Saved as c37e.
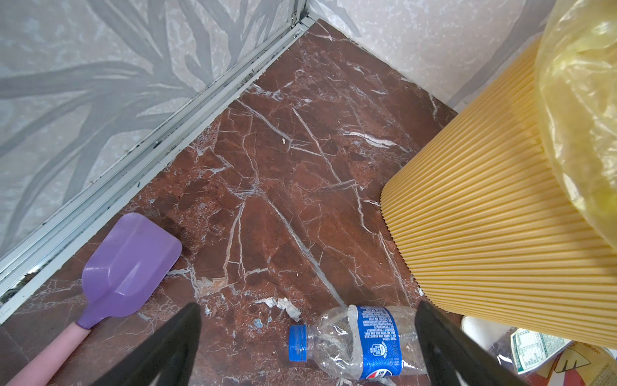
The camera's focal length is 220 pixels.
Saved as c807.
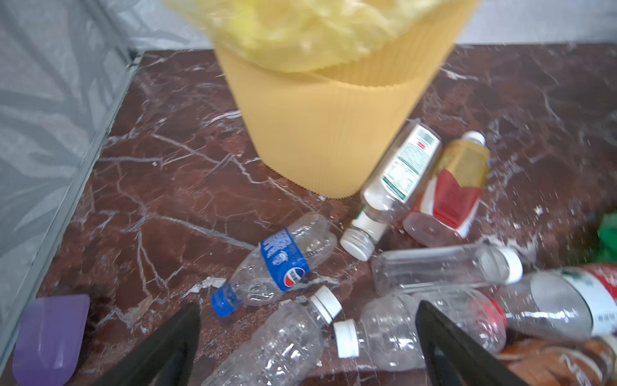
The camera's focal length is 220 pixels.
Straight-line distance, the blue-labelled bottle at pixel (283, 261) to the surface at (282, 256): 0.006 m.
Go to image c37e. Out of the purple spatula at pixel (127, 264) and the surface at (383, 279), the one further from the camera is the surface at (383, 279).
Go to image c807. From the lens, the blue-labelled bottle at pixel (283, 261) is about 0.248 m away.
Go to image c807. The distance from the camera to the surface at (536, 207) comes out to 0.331 m.
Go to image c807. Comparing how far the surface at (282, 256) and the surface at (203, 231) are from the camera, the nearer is the surface at (282, 256).
